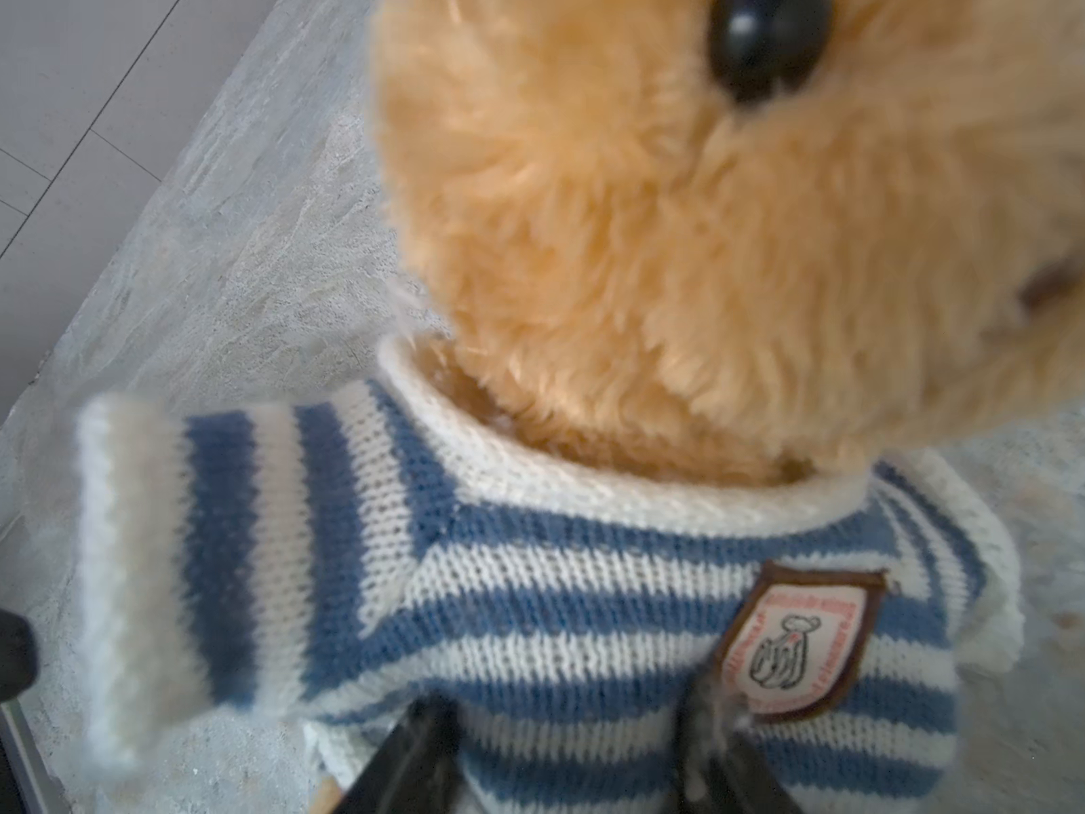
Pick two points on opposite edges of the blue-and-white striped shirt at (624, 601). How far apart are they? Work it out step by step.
Real span: about 18.8 cm
Edge pixels: (82, 527), (1013, 655)
Apparent span = sqrt((1013 - 82)^2 + (655 - 527)^2) = 940 px
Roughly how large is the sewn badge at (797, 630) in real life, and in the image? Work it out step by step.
Real span: about 2.8 cm
Edge pixels: (767, 719), (818, 571)
Apparent span = sqrt((818 - 767)^2 + (719 - 571)^2) = 157 px
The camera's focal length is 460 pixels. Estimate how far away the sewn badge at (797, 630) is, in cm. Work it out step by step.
Depth = focal length * real span / apparent span = 460 * 2.8 / 157 = 8.2 cm
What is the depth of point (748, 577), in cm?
7.7
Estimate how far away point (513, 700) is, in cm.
7.3
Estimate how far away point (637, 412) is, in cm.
7.0
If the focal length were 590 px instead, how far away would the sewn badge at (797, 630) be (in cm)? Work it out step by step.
Depth = focal length * real span / apparent span = 590 * 2.8 / 157 = 10.5 cm
